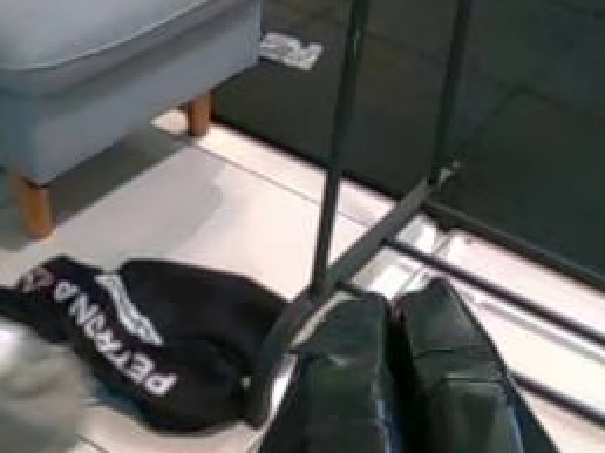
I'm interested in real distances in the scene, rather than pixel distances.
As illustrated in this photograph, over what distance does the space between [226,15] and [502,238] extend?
49.5 centimetres

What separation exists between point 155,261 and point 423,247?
0.376 metres

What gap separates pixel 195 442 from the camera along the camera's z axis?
3.384ft

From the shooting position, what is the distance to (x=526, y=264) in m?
1.328

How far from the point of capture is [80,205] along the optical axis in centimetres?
133.9

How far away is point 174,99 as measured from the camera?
1.301 metres

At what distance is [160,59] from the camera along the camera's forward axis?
48.16 inches

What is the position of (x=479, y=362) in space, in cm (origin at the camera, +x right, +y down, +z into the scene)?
(1.5, 1.2, 8.2)

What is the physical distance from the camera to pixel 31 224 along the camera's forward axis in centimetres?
126.1

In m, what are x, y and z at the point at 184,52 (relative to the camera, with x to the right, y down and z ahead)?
(-0.157, -0.230, 1.260)

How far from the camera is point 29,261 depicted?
123.6 centimetres

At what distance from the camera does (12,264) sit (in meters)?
1.229

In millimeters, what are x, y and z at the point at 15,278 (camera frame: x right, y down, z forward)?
(-365, 66, 1209)

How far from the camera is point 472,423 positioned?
0.075 meters

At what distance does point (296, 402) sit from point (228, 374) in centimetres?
99.7
